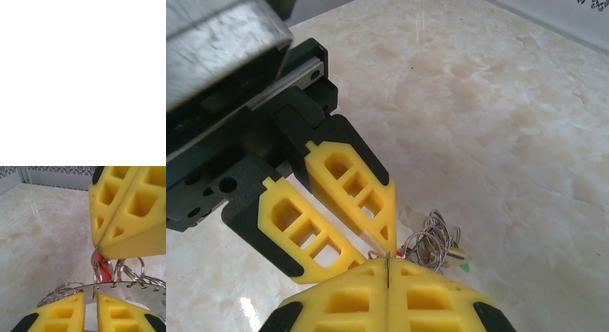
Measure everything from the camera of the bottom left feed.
[INFO] spatial distance the point at (126, 256) to the point at (86, 325) (cm): 19.9
[INFO] range the point at (36, 197) to the point at (45, 189) (cm): 8.0
[INFO] the point at (161, 259) to the point at (6, 302) straight line (cm): 34.4
[INFO] the point at (161, 259) camera depth (cm): 31.4
